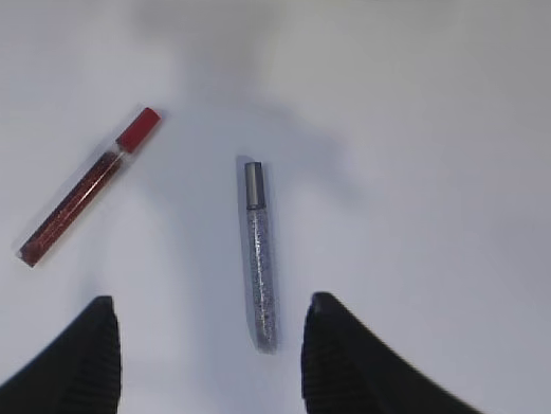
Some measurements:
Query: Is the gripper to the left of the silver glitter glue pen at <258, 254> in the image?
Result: yes
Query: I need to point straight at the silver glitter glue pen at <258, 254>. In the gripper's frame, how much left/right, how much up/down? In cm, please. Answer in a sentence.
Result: In the gripper frame, pointing the fingers straight at the silver glitter glue pen at <258, 254> calls for a shift of 3.7 cm right and 10.7 cm down.
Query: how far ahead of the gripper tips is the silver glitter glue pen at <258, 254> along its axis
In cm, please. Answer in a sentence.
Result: Along the tool axis, the silver glitter glue pen at <258, 254> sits beyond the tool tip by 20.6 cm.
